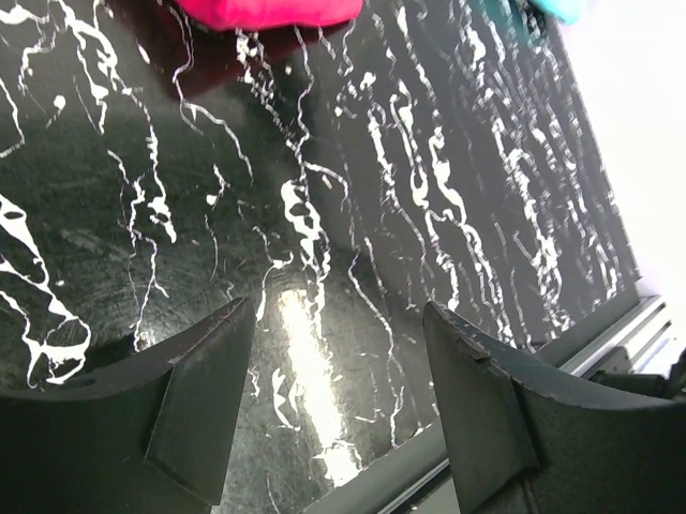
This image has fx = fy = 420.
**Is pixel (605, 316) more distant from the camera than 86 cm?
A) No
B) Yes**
A)

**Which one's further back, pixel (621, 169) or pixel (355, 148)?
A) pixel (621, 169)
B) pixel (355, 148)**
A)

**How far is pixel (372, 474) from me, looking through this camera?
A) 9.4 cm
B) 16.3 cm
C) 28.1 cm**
C)

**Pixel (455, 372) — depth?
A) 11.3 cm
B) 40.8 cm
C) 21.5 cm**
A)

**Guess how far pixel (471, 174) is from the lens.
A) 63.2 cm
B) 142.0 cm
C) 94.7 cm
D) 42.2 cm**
D)

